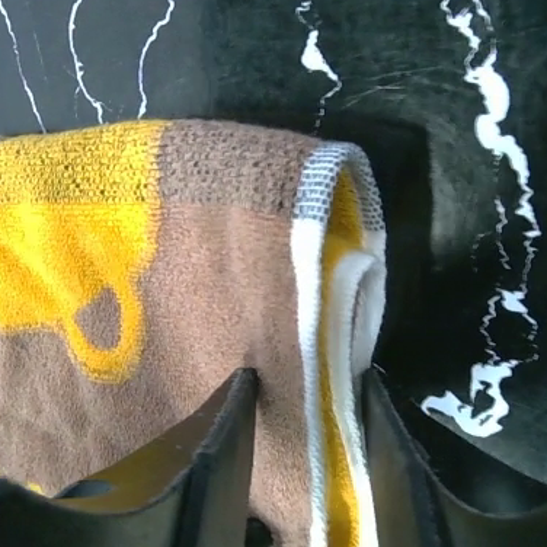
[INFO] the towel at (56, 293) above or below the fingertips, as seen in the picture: above
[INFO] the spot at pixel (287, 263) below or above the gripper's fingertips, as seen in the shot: above
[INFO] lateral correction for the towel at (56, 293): left
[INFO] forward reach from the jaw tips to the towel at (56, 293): 0.041m
